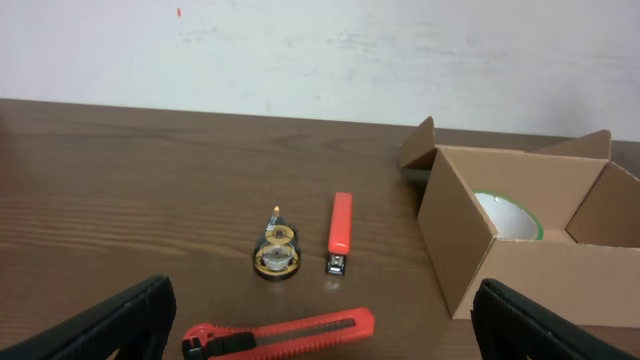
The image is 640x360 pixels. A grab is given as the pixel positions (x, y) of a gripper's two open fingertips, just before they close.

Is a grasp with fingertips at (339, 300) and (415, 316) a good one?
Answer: No

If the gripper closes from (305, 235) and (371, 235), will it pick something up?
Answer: Yes

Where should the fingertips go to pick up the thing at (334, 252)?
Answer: [[319, 232], [358, 237]]

